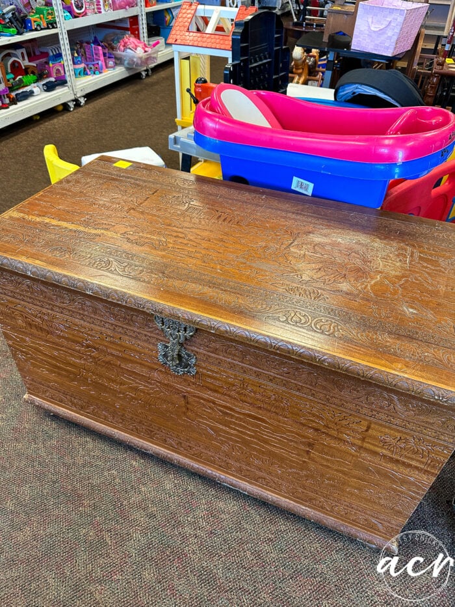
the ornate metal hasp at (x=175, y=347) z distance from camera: 4.0 feet.
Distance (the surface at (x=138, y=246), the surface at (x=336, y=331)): 1.6 feet.
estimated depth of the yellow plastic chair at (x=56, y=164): 5.7 feet.
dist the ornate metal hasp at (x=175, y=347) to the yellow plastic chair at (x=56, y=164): 2.8 feet.
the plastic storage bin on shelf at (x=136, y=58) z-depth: 13.4 feet.
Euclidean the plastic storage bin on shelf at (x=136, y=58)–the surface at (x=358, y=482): 12.1 feet.
